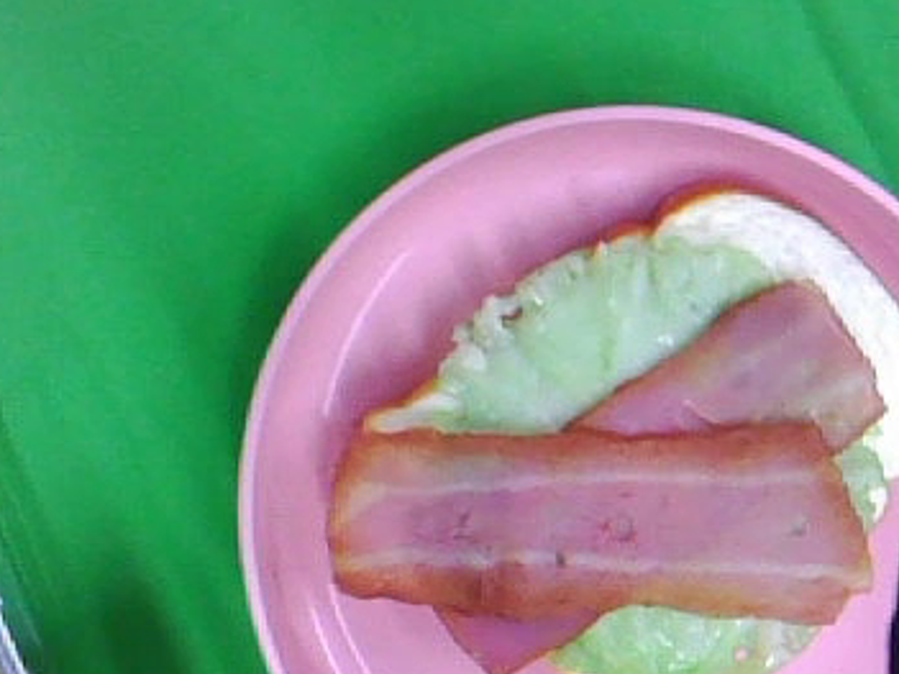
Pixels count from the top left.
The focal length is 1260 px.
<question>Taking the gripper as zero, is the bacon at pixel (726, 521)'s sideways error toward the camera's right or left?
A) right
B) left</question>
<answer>A)</answer>
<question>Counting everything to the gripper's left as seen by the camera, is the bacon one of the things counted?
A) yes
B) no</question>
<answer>B)</answer>
